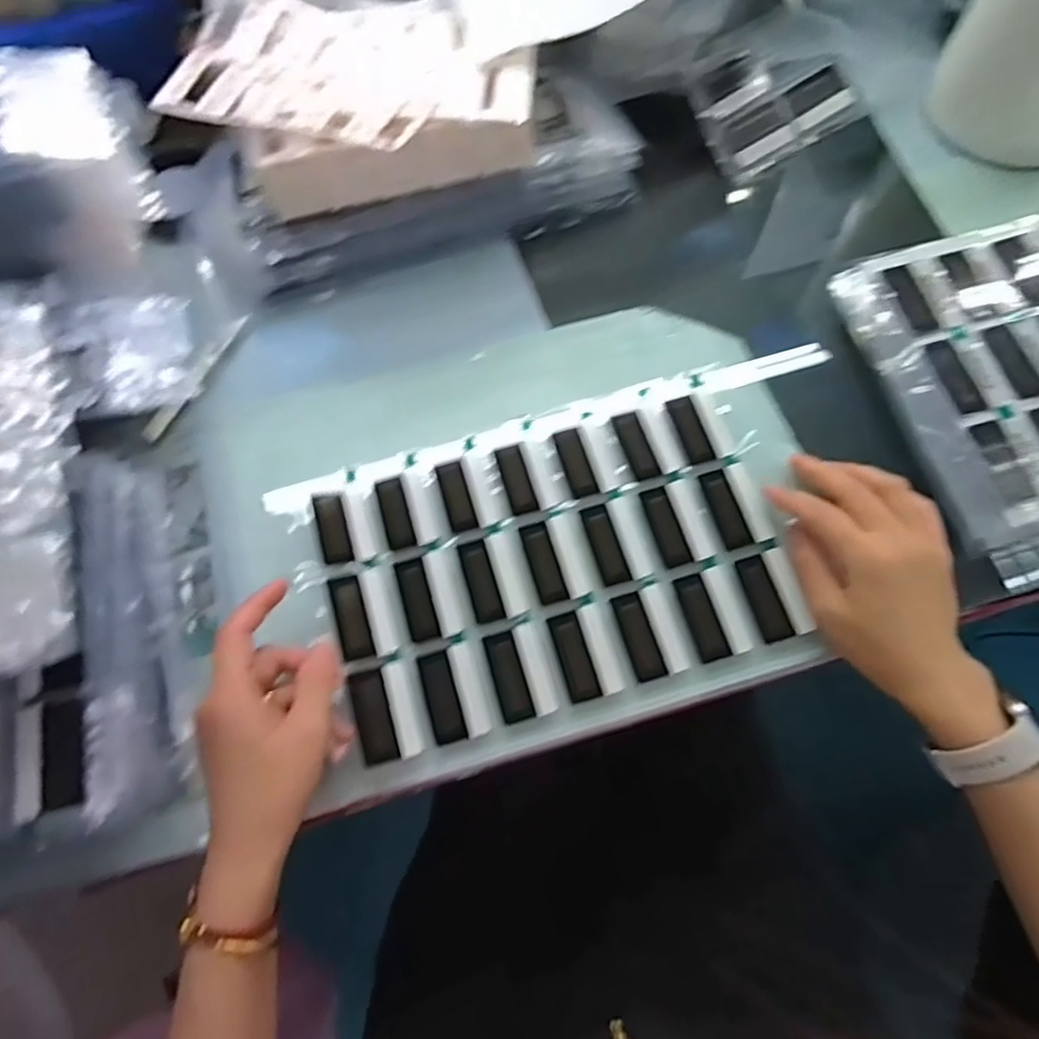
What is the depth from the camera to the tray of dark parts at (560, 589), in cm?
43.0
